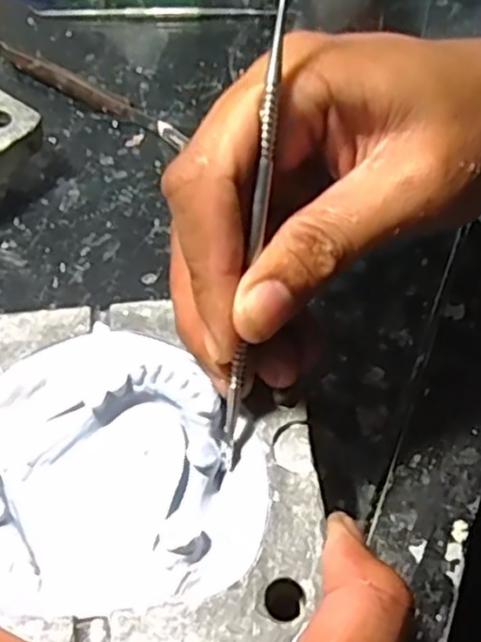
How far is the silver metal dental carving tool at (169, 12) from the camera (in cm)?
42.1
